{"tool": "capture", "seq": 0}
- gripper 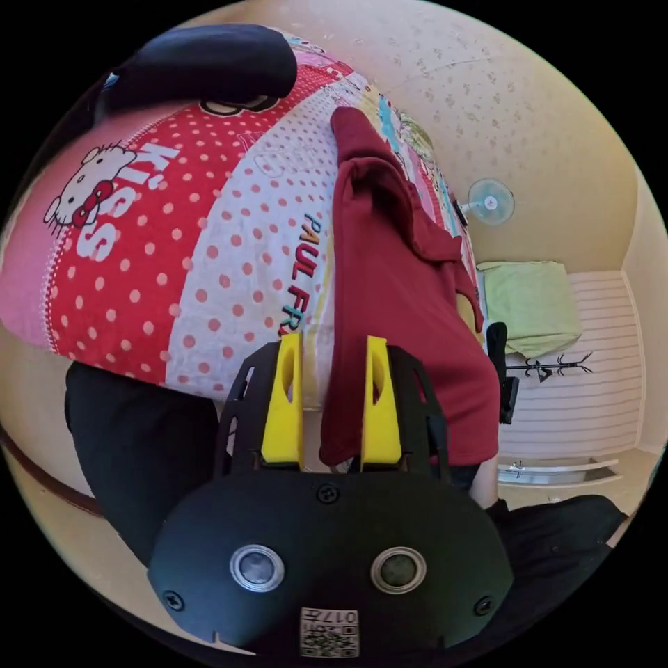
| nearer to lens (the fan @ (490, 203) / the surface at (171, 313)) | The surface at (171, 313). |
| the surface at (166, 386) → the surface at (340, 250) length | 20.2 centimeters. |
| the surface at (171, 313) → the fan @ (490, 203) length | 183.5 centimeters. |
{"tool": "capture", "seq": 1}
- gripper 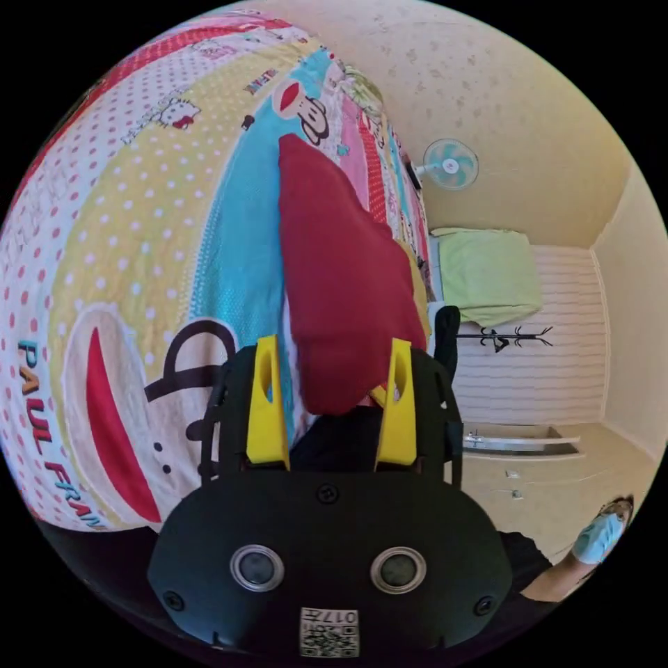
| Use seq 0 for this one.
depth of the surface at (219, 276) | 11.8 centimeters. |
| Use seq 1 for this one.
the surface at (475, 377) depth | 203.8 centimeters. |
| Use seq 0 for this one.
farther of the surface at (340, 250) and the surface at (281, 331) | The surface at (340, 250). |
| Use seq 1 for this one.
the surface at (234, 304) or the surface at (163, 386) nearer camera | The surface at (163, 386). |
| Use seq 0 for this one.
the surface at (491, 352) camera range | 70.8 centimeters. |
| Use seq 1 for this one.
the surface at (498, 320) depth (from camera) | 177.6 centimeters. |
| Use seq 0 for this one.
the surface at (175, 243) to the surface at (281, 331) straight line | 10.4 centimeters. |
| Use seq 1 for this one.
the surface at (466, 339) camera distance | 209.8 centimeters. |
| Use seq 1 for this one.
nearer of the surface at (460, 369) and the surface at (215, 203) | The surface at (215, 203). |
